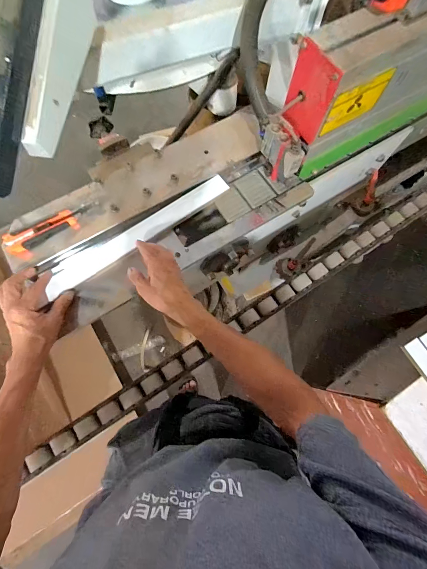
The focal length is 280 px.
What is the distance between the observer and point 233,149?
1.970 feet

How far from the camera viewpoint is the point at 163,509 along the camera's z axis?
265 millimetres

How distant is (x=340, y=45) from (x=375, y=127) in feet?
0.835

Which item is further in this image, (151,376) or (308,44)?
(151,376)

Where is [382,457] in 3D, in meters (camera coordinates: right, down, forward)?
(0.496, 0.507, 0.833)

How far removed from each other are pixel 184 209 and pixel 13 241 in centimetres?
31.5

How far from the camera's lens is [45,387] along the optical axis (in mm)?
1071

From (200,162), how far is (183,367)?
0.411 metres

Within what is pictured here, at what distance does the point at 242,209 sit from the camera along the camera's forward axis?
1.925 ft

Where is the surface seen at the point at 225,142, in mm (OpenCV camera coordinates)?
(26, -300, 600)

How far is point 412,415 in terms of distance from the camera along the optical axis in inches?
25.31

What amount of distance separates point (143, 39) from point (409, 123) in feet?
1.996

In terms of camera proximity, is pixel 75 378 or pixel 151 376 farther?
pixel 75 378

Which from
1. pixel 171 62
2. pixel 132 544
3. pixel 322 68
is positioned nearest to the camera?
pixel 132 544

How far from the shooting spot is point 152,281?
451 mm

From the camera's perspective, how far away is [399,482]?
794mm

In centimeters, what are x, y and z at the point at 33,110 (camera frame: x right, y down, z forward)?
(-18.0, -17.4, 28.5)

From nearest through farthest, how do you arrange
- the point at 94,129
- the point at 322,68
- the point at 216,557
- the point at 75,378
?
the point at 216,557 < the point at 322,68 < the point at 94,129 < the point at 75,378

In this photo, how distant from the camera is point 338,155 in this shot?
590 millimetres

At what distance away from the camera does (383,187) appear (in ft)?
3.446

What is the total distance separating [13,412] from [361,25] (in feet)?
2.370

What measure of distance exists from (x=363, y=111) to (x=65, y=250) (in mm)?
581

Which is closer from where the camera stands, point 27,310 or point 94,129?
point 27,310
